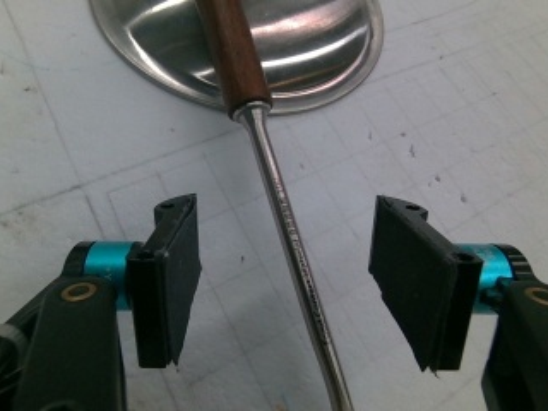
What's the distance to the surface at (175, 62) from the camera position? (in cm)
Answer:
approx. 15.6 centimeters
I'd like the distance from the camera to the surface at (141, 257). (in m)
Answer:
approx. 0.070 meters
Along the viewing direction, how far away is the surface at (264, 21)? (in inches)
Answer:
approx. 6.7 inches
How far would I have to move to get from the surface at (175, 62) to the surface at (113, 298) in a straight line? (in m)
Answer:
approx. 0.122 meters
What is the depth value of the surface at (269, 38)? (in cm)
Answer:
approx. 17.0 centimeters
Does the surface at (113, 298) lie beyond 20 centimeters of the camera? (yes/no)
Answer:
no
